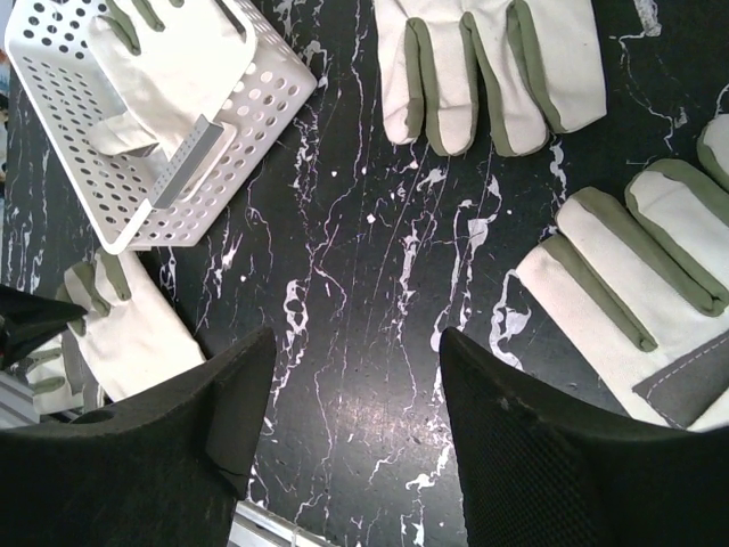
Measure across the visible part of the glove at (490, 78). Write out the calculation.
Physical span ~ 14.0 cm
Endpoints: (382, 78), (603, 78)
Span in the image = 603 - 382 = 221 px
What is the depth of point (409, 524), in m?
0.317
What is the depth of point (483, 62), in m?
0.272
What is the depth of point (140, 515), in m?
0.062
